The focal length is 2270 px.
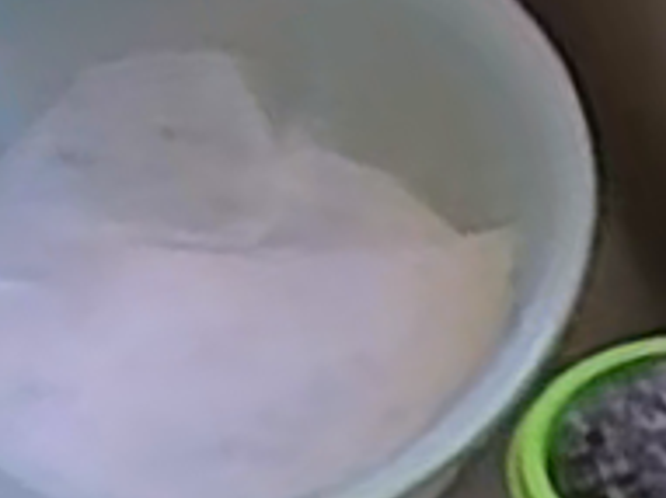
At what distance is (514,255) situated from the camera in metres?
0.861

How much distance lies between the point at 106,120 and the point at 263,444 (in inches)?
6.54

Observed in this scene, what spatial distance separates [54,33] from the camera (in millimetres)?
925

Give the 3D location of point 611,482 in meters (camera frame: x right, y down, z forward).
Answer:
(0.076, 0.064, 0.616)

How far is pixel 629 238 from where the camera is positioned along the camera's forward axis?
46.04 inches

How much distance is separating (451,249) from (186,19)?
5.91 inches

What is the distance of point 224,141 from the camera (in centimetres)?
95.2

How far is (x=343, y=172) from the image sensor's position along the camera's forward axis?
0.924 meters

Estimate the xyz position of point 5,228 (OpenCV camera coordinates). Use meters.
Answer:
(-0.130, -0.008, 0.911)

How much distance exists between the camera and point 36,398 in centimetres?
87.3

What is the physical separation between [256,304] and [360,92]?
4.43 inches

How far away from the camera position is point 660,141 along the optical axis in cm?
111.0

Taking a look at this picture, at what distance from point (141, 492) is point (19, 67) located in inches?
7.35

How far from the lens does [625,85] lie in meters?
1.085

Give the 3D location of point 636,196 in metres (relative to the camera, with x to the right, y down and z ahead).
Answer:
(0.154, -0.027, 1.148)

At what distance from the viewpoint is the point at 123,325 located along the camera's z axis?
886 mm
